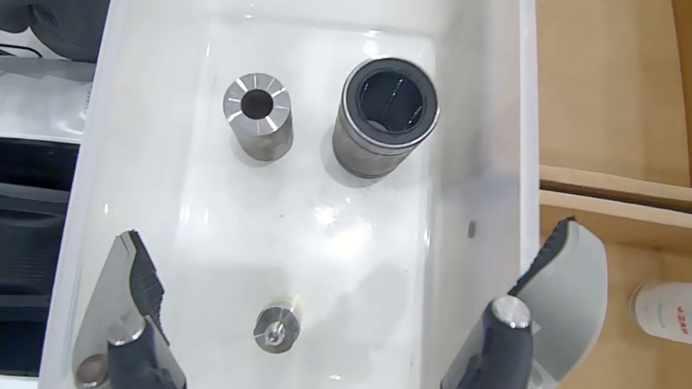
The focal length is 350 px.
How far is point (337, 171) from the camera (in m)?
0.244
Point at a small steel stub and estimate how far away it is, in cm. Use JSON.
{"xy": [279, 329], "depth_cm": 18.0}
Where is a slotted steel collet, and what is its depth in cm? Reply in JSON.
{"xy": [259, 121], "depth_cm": 19.2}
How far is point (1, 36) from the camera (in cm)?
48.2
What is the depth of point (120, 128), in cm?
15.7
